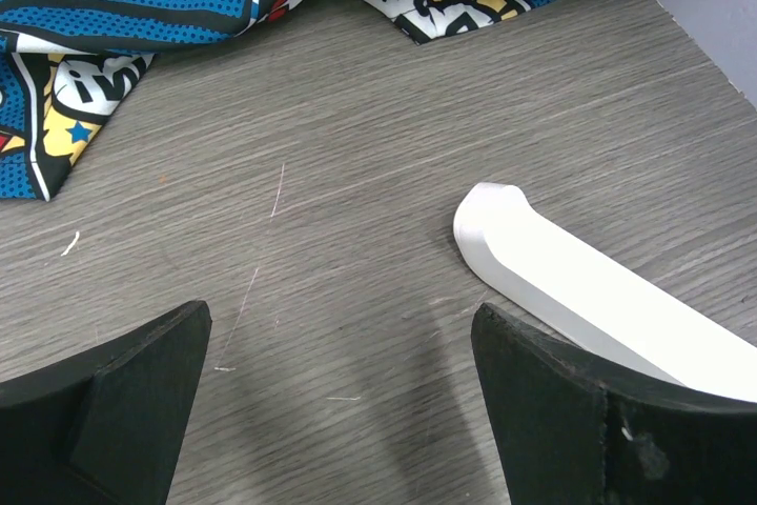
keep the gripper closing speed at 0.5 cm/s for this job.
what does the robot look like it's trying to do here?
maybe picking up the white bar

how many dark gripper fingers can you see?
there are two dark gripper fingers in view.

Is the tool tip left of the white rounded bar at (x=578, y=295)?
yes

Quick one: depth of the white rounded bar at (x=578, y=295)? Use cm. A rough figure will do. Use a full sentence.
From the viewpoint of this photo, the white rounded bar at (x=578, y=295) is 17 cm away.

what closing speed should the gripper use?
the gripper should close at 0.5 cm/s.

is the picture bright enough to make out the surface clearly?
yes, bright and clear

